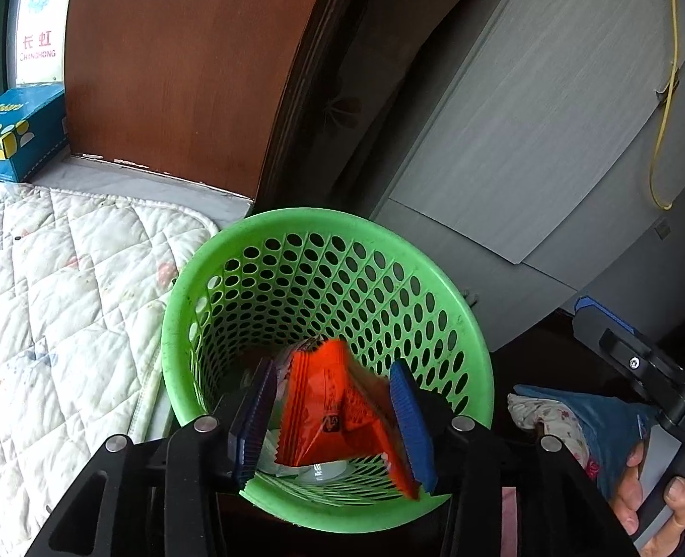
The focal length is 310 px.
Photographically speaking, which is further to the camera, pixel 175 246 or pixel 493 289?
pixel 493 289

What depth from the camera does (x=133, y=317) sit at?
0.681 feet

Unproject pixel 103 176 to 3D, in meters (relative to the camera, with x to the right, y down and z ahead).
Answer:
(-0.294, -0.130, 0.284)

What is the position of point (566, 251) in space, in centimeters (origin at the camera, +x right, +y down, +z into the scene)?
(55.3, -7.0, 61.6)

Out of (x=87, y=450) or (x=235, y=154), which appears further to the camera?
(x=235, y=154)

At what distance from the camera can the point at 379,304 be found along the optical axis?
35.0 cm

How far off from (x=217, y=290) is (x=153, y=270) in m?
0.07

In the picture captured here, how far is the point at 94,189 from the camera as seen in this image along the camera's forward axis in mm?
268

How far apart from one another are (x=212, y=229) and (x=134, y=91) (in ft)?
0.61

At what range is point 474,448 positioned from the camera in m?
0.07

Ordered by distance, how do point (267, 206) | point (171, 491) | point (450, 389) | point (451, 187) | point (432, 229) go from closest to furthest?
point (171, 491)
point (450, 389)
point (267, 206)
point (451, 187)
point (432, 229)

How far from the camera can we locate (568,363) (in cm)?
106.1

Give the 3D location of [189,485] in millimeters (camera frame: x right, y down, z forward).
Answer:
(-32, 44, 50)

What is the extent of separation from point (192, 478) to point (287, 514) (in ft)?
0.37

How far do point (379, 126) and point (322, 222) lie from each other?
1.411 feet

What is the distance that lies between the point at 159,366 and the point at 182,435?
0.16 metres

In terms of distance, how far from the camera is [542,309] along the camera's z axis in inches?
31.71

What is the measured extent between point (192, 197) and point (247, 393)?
0.961 ft

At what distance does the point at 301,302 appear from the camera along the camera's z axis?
14.46 inches

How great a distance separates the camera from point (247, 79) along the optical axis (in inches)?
9.18

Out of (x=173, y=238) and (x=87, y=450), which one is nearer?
(x=87, y=450)

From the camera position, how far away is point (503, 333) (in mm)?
925

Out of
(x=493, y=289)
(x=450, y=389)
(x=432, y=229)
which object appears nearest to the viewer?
(x=450, y=389)
